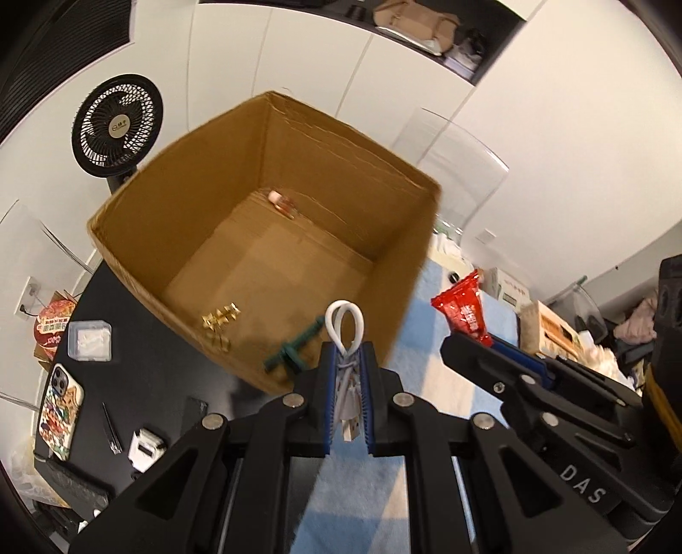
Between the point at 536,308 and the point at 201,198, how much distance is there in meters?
0.736

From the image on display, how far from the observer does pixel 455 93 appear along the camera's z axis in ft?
2.382

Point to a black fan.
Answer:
[119,124]

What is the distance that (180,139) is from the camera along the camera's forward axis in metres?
0.195

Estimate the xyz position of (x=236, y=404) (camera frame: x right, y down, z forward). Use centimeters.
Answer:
(-15.0, 16.8, 30.5)

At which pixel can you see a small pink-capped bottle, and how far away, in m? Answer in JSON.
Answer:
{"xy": [281, 200], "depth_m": 0.431}

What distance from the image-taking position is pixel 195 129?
0.206m

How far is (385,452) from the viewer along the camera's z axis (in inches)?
2.60

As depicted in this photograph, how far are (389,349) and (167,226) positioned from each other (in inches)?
11.07

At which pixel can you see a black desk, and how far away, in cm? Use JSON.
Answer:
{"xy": [149, 375], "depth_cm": 27.3}

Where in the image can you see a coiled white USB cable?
(345, 337)

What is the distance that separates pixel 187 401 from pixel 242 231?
27.6cm

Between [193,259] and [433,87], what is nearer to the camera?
[193,259]

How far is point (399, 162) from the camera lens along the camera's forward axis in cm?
29.6

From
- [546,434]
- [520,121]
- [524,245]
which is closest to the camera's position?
[546,434]

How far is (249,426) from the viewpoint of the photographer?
7.0cm

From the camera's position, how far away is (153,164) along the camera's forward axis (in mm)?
179

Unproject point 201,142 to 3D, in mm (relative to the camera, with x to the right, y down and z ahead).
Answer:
(-161, -154, 228)

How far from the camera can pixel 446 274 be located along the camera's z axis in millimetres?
526

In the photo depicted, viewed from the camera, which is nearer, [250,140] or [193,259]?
[250,140]

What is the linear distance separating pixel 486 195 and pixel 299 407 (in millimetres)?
1054
